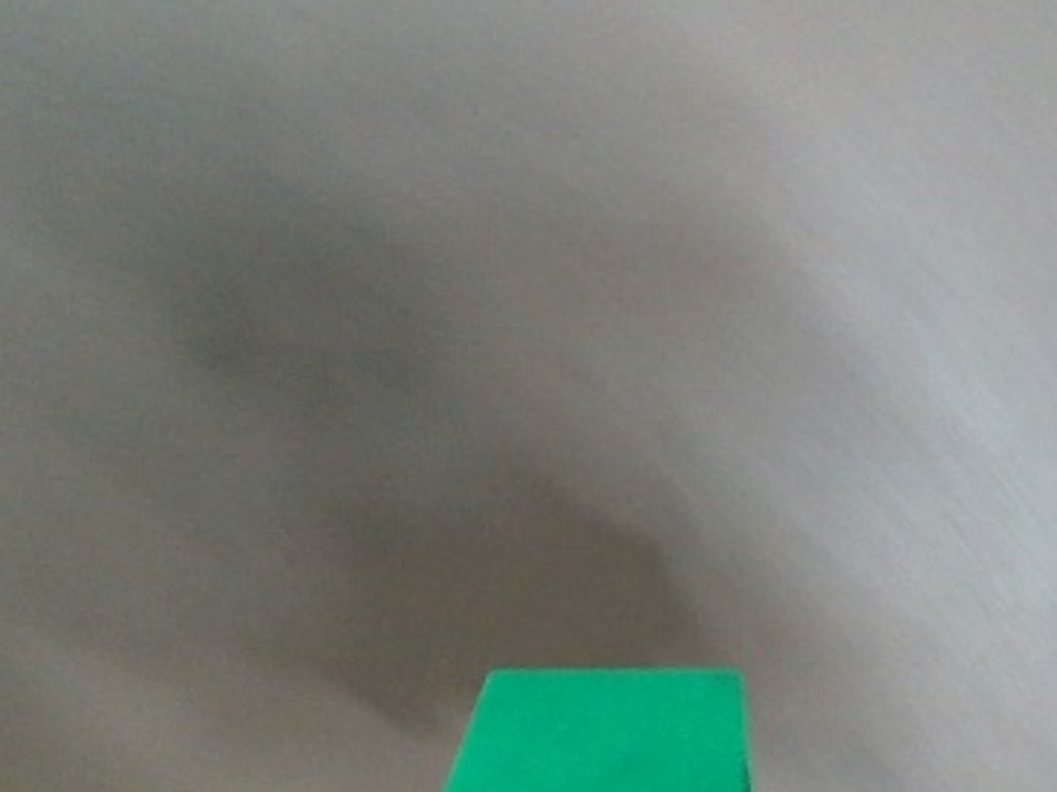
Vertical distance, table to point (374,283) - 0 centimetres.
